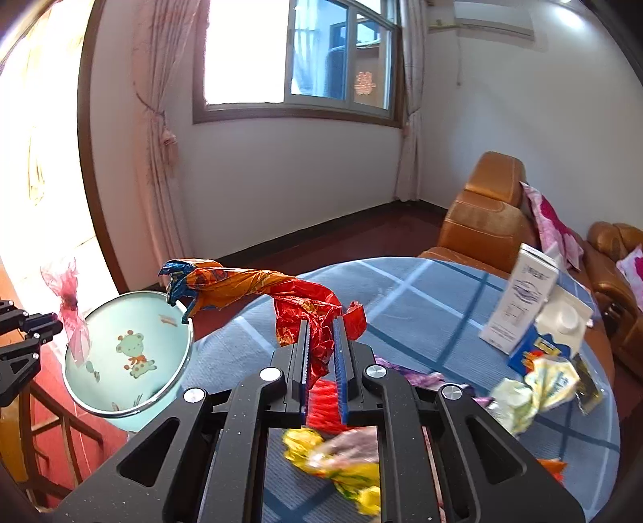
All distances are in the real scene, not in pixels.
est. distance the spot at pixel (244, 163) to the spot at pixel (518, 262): 130 cm
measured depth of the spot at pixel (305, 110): 131 cm
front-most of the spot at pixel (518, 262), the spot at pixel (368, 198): The spot at pixel (518, 262)
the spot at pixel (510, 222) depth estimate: 80 cm
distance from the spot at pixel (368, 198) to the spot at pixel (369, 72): 116 cm
